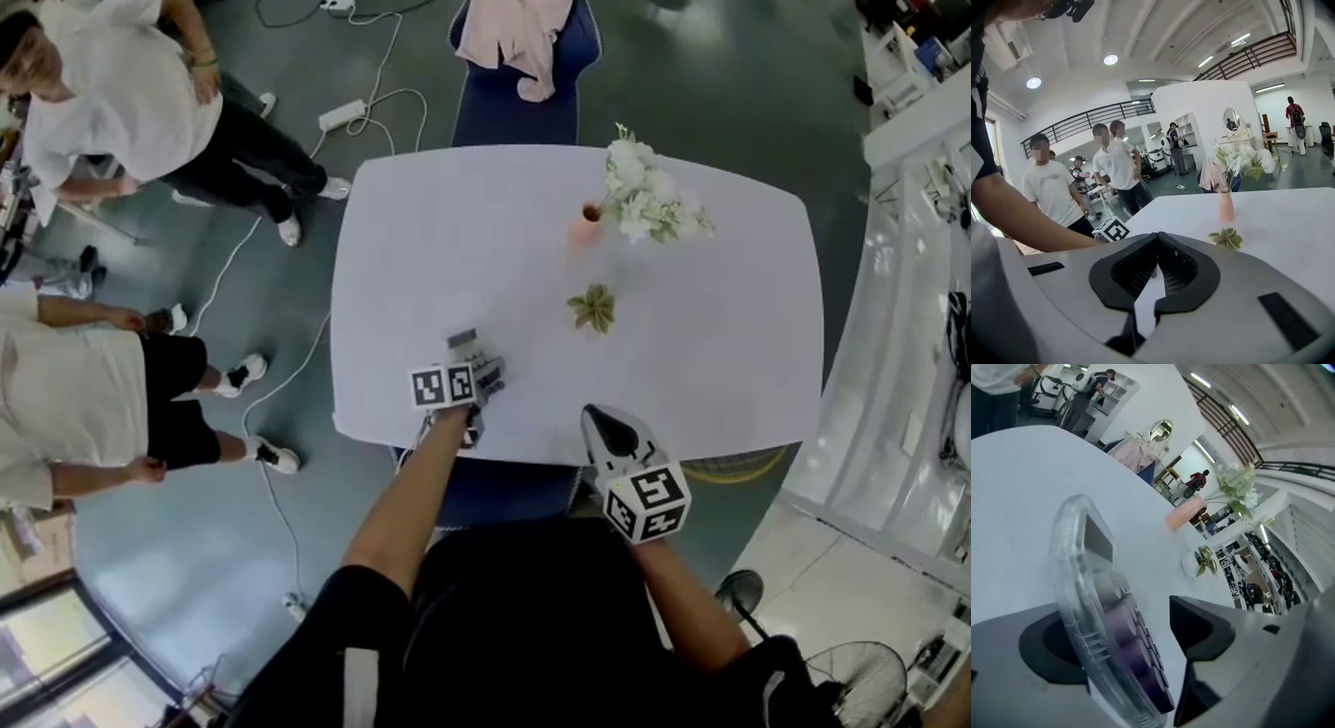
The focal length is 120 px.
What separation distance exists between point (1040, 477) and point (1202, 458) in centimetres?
463.1

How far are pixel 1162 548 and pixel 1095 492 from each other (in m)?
0.194

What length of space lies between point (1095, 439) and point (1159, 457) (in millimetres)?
1793

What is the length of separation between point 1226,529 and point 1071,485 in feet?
8.888

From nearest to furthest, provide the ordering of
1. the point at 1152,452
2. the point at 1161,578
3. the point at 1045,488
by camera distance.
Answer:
1. the point at 1045,488
2. the point at 1161,578
3. the point at 1152,452

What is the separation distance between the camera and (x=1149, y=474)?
2.743ft

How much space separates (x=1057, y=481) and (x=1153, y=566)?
229 millimetres

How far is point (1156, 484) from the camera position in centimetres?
293.9

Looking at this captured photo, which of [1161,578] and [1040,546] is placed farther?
[1161,578]

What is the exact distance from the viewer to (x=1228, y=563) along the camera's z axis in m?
2.557

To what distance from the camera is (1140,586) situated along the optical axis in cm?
17.3

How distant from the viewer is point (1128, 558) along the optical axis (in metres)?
0.183

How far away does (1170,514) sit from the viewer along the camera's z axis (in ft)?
1.213

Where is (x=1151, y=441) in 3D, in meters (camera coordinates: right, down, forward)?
(0.069, -2.359, 2.127)

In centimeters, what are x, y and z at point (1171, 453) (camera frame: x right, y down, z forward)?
(50.0, -207.6, 224.7)

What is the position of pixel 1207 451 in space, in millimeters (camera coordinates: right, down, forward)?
(1935, -3028, 3130)

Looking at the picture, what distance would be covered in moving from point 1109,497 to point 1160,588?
207 millimetres

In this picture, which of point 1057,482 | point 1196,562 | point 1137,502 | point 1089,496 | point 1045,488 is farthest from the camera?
point 1137,502

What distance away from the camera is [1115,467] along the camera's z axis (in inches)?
12.85

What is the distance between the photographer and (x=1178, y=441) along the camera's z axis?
2089 mm

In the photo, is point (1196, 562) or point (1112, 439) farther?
point (1112, 439)

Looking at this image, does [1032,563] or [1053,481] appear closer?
[1032,563]

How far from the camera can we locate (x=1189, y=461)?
3.384 metres
